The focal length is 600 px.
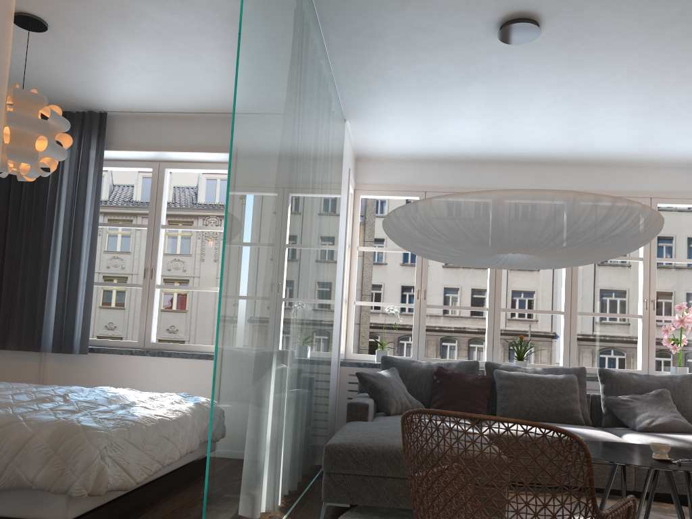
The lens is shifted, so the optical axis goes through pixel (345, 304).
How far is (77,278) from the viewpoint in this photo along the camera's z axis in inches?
192

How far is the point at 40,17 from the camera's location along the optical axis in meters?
3.60

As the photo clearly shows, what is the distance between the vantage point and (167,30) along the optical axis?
3.66m

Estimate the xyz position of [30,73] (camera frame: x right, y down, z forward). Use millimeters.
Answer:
(-2308, -1688, 4366)

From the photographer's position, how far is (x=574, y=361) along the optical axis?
547 cm

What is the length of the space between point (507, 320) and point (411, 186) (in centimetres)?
5427

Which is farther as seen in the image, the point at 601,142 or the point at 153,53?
the point at 601,142

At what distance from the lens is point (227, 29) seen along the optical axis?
3.60 meters

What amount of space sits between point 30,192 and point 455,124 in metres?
3.56

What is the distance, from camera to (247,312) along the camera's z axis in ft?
7.38

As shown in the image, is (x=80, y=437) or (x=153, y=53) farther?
(x=153, y=53)

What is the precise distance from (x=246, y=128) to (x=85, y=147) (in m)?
3.42

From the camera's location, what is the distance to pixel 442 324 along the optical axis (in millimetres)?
60641

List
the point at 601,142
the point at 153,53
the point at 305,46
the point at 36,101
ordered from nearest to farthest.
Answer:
1. the point at 305,46
2. the point at 36,101
3. the point at 153,53
4. the point at 601,142

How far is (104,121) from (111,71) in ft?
2.72

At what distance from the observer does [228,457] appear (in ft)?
6.85

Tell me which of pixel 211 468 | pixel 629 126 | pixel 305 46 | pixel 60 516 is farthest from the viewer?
pixel 629 126

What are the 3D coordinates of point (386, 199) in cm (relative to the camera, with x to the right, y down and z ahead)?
(440, -1126, 6425)

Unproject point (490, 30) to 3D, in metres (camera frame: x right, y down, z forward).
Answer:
(0.84, -1.58, 3.45)

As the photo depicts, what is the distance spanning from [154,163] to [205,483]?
4066mm

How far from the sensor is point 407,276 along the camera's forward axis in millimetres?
62761

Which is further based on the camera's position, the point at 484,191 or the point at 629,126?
the point at 629,126

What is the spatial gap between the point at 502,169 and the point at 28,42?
4.01 metres
